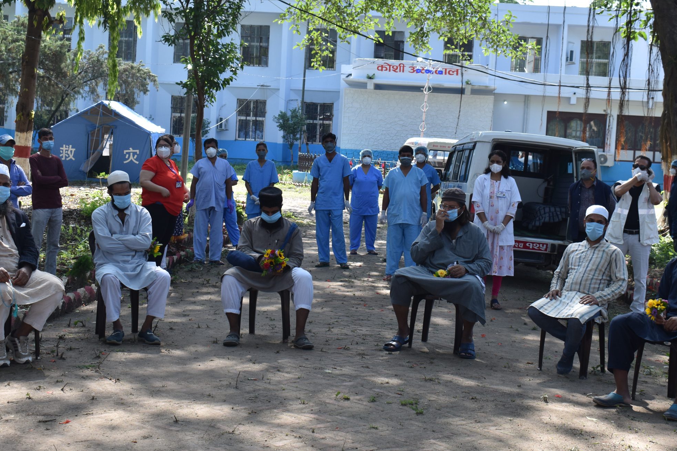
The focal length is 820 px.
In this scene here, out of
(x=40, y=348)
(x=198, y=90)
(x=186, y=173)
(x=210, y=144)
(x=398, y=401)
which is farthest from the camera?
(x=186, y=173)

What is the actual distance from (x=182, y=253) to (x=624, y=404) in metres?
8.00

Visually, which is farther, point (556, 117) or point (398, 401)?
point (556, 117)

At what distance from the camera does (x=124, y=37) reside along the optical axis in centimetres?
4282

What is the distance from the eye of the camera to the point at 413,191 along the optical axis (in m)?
10.8

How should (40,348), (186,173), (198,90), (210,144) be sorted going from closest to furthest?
(40,348), (210,144), (198,90), (186,173)

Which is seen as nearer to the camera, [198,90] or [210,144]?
[210,144]

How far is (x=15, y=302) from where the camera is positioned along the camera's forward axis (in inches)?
241

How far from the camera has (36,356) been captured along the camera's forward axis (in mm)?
6418

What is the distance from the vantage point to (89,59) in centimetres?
3618

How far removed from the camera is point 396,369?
6685 millimetres

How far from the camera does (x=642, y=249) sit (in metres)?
9.32

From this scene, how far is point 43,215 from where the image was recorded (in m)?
9.26

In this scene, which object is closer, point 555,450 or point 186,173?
point 555,450

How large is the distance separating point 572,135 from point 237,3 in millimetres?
27427

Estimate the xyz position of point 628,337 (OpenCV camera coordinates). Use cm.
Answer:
(215, 83, 603)

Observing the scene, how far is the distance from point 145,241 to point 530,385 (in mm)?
3612

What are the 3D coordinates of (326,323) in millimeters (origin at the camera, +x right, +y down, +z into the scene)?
(-126, 1018, 8465)

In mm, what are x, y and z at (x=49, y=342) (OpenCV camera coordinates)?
(-2506, 1017, 7132)

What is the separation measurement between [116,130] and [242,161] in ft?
48.2

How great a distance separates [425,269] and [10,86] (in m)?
26.8

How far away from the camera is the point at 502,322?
30.0 ft

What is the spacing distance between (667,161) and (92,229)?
12358 mm
